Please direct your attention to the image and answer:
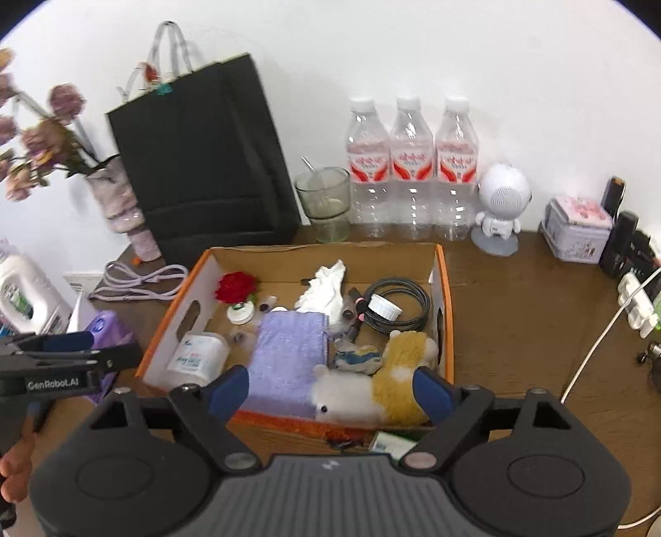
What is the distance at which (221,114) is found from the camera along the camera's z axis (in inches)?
12.41

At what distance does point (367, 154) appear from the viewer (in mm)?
384

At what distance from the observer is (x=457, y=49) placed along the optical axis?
273mm

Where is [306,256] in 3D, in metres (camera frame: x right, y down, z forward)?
(-0.035, -0.055, 0.402)

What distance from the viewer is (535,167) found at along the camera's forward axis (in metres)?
0.365

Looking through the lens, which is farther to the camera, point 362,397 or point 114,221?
point 114,221

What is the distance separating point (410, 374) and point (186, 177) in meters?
0.397

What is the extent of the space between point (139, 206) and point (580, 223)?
70.9 cm

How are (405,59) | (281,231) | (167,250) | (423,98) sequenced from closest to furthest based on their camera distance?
(405,59) < (423,98) < (281,231) < (167,250)

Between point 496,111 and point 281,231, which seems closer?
point 496,111

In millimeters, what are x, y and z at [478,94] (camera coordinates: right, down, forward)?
(195, -274, 313)

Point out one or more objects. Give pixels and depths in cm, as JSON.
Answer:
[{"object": "lilac pouch", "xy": [289, 355], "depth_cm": 33.9}]

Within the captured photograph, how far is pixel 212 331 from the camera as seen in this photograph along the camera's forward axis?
1.325 feet

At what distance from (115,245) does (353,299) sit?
76.0 centimetres

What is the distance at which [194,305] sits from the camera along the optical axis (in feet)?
1.274

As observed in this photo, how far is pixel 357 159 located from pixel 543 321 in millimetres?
330

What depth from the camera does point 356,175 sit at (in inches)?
16.05

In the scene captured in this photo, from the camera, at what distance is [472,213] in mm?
422
